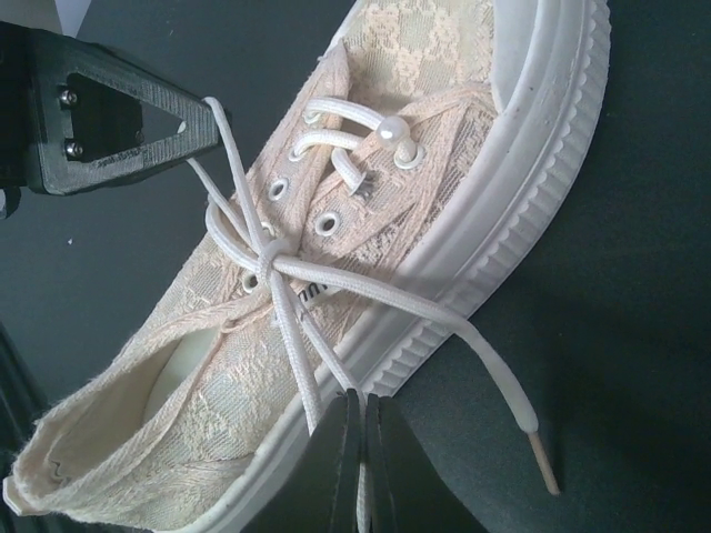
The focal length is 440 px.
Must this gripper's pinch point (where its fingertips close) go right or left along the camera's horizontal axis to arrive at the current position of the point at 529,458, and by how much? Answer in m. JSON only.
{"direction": "right", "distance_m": 0.052}

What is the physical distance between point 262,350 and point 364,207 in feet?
0.178

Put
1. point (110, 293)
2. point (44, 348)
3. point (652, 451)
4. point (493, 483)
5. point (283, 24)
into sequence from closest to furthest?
point (652, 451), point (493, 483), point (283, 24), point (110, 293), point (44, 348)

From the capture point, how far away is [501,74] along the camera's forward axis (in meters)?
0.118

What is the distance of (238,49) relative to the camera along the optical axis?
0.297 meters

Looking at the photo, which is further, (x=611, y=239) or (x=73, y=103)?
(x=73, y=103)

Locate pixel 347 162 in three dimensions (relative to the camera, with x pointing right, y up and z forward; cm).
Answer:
(-0.1, 3.3, 13.8)

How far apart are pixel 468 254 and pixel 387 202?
1.20 inches

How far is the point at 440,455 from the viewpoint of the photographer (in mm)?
147

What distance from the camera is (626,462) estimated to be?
117 mm

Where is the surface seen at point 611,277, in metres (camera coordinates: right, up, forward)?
(0.079, -0.003, 0.131)

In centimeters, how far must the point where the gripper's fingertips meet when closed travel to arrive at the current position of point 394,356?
4.7

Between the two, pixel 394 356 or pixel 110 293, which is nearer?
pixel 394 356

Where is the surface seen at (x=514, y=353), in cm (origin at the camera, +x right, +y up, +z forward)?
(5.4, -2.8, 14.2)

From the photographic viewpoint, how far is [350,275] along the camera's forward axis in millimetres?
115

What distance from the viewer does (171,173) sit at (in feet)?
1.011

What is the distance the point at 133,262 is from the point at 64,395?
0.116m

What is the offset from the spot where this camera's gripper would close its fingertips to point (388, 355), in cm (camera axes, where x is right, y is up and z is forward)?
(0.9, 0.5, 4.4)

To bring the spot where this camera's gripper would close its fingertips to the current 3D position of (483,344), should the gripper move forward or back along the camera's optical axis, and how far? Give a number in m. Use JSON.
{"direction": "forward", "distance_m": 0.020}

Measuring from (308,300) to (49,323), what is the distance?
0.352m

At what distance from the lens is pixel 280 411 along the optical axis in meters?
0.136

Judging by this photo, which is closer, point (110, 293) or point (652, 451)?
point (652, 451)

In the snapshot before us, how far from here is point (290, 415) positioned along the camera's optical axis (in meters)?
0.134

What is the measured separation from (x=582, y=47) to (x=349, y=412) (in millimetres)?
117

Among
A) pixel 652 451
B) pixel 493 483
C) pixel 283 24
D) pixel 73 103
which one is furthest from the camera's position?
pixel 283 24

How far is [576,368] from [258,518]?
0.112 m

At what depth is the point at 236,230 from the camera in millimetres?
149
